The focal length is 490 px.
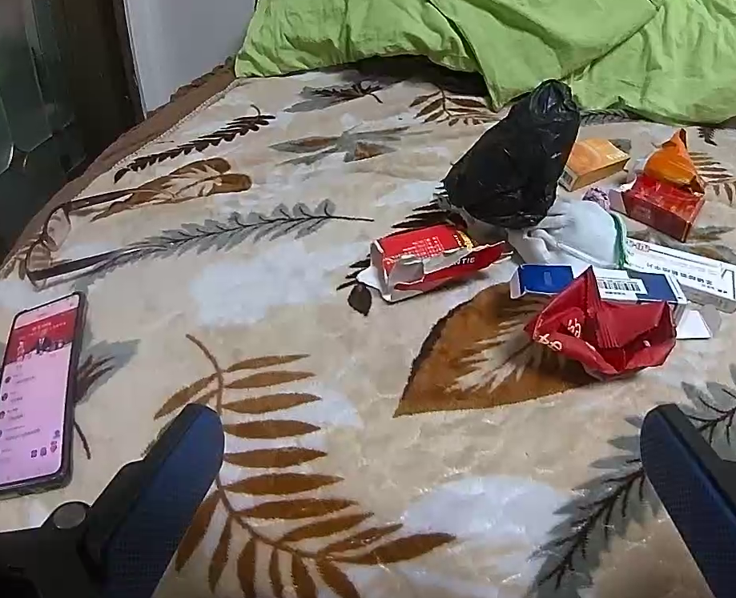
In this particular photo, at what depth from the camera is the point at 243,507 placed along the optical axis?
22.8cm

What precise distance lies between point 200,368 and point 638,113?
68.9 centimetres

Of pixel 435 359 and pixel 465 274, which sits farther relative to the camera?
pixel 465 274

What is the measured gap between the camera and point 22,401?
0.273 metres

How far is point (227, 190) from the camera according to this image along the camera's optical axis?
19.17 inches

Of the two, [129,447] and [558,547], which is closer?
[558,547]

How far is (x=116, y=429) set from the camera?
26.4cm

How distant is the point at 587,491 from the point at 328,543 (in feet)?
0.422

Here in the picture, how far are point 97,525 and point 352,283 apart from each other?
0.291m

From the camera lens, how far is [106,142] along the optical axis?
98.4 cm

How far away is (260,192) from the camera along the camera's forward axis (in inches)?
18.68

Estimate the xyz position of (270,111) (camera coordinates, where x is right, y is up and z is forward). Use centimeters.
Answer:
(-14.5, 26.3, 65.8)

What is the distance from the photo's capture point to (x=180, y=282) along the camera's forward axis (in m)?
0.366

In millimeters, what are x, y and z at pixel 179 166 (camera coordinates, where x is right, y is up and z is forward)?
(-227, 152, 542)

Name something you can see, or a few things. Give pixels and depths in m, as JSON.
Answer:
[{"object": "leaf-patterned blanket", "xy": [291, 405], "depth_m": 0.270}, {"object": "crumpled red foil wrapper", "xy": [604, 331], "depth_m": 0.255}, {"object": "black plastic bag", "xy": [516, 169], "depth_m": 0.318}]

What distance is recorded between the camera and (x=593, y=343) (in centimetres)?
25.9

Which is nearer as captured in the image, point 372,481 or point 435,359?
point 372,481

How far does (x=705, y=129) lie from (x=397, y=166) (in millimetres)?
514
